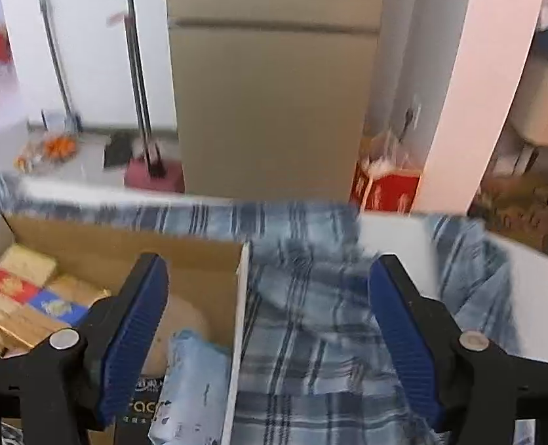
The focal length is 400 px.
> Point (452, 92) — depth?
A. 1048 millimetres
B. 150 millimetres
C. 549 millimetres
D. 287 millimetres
A. 1048 millimetres
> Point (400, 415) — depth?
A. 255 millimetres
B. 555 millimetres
A. 255 millimetres
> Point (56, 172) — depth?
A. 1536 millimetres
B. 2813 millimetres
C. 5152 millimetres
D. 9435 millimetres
A. 1536 millimetres
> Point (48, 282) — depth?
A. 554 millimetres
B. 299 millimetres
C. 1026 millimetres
B. 299 millimetres
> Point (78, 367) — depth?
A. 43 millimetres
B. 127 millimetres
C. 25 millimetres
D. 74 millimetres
D. 74 millimetres
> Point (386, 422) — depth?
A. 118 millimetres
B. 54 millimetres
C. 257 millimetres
C. 257 millimetres
